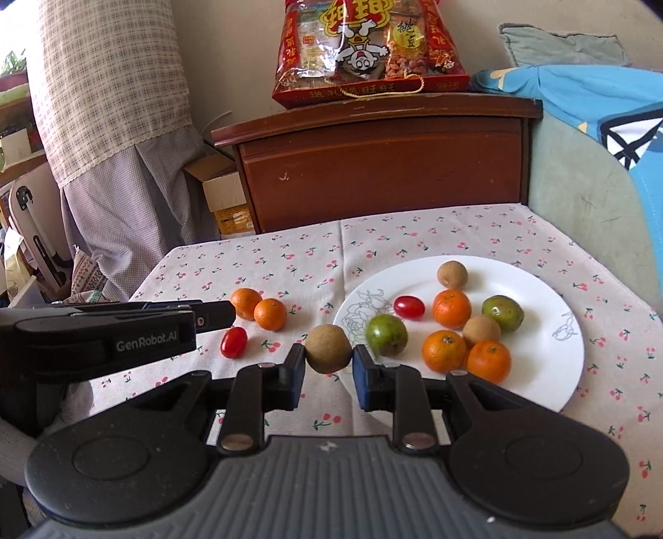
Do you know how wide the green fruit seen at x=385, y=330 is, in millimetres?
30 mm
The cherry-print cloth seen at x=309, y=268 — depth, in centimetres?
35.3 cm
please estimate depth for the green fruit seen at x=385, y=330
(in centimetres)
21.0 cm
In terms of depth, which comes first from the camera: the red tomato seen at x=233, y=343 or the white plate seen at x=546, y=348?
the white plate
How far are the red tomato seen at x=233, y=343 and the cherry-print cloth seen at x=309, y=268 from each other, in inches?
5.3 in
